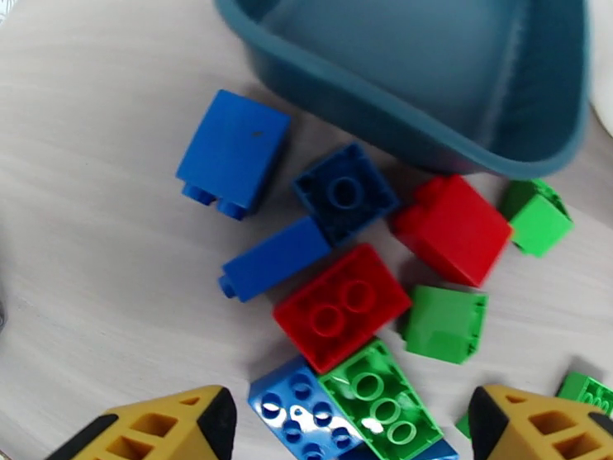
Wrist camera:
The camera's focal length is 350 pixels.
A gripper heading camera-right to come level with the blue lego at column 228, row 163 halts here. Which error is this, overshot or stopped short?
overshot
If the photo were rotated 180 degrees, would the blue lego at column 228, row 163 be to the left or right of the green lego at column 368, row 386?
right
